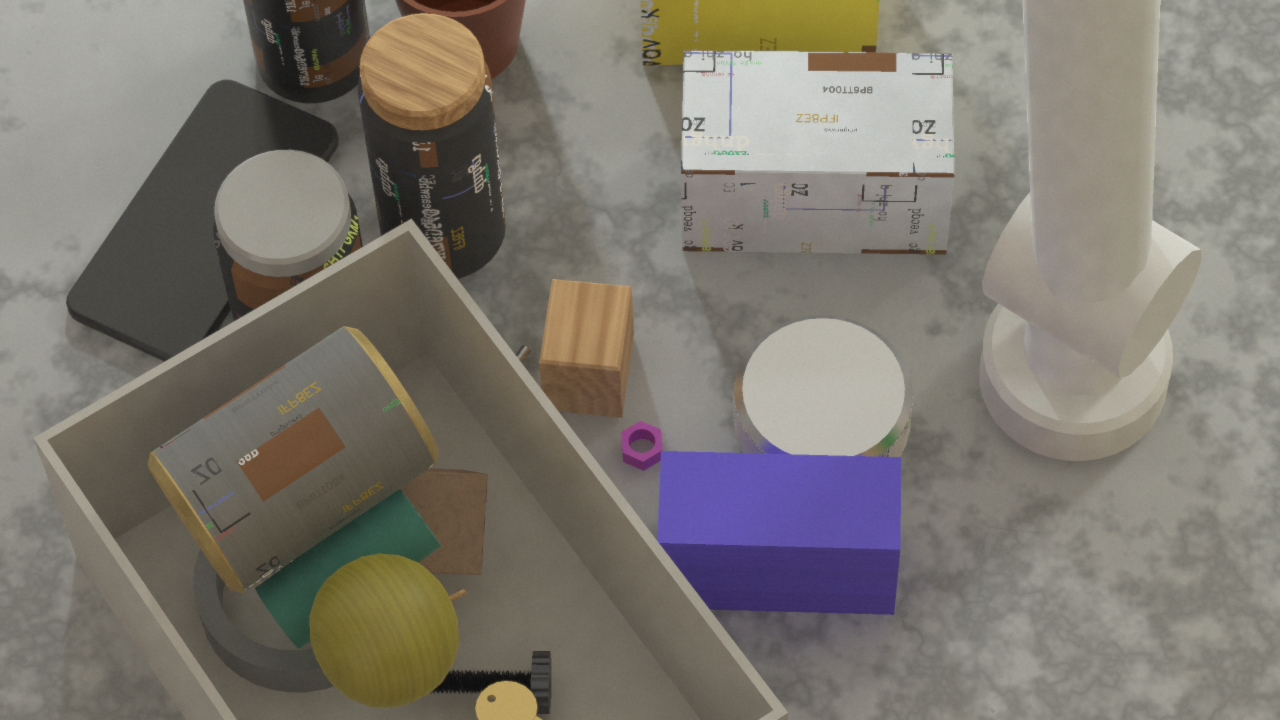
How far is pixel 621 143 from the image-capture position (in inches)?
71.34

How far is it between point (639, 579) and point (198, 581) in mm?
212

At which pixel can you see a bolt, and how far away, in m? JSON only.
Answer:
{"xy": [486, 678], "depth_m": 1.647}

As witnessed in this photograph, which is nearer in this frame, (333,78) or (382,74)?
(382,74)

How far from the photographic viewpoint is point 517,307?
1.77 metres

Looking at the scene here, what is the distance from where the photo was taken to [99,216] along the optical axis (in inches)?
70.76

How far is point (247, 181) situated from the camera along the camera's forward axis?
1663mm

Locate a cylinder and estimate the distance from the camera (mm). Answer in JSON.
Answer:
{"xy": [339, 549], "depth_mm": 1594}

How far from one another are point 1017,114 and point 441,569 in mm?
397

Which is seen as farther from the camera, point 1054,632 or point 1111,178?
point 1054,632

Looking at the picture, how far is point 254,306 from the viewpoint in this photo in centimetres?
167.9

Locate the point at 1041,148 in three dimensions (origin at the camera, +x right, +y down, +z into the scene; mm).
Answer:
(167, -88, 1488)

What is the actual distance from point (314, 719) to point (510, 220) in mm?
284

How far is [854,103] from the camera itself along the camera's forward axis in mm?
1731

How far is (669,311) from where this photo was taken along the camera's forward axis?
176.4cm

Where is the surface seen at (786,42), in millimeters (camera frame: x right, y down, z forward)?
(74, -161, 1819)

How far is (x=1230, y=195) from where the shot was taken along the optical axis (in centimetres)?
179.0

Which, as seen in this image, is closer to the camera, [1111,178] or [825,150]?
[1111,178]

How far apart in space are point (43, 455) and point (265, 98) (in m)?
0.29
